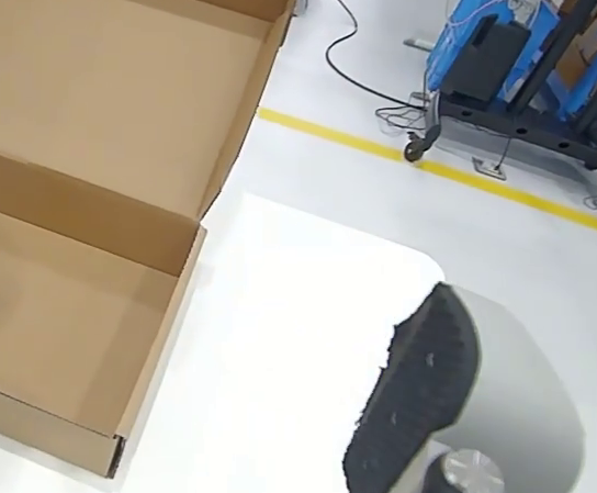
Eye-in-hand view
From the viewpoint of this photo, point (416, 374) is 4.0 in away.
The depth of point (313, 317) is 19.6 in.
The distance between the lens and point (459, 275) is 68.0 in.
The camera's distance to point (511, 334) comes out to 3.9 in.
